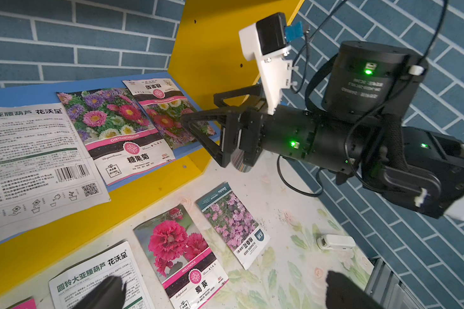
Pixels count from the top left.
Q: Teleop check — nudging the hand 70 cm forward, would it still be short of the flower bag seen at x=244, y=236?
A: no
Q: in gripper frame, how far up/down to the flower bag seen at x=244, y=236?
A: 28.5 cm down
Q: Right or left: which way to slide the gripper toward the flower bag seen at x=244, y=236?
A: right
